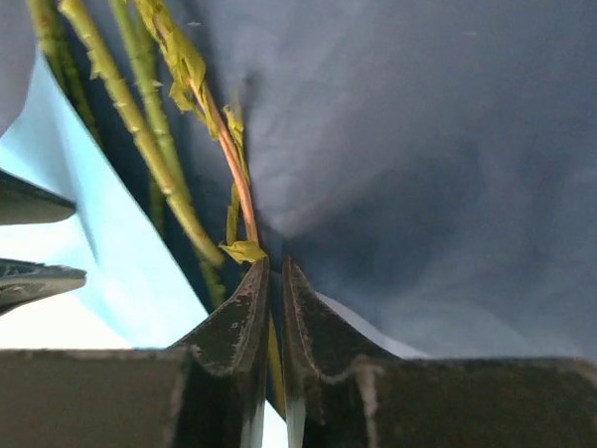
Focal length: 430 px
**Give me the range from the camera to the point at (197, 92).**
13.7 centimetres.

**Point to any thin green stems, then give the depth in cm. Write absent for anything that's not in the picture.**
(143, 140), 15.4 centimetres

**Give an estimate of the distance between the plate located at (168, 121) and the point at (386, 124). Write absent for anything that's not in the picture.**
absent

**Camera-to-point at (104, 418) range?**
2.9 centimetres.

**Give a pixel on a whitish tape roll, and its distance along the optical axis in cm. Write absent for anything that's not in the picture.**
absent

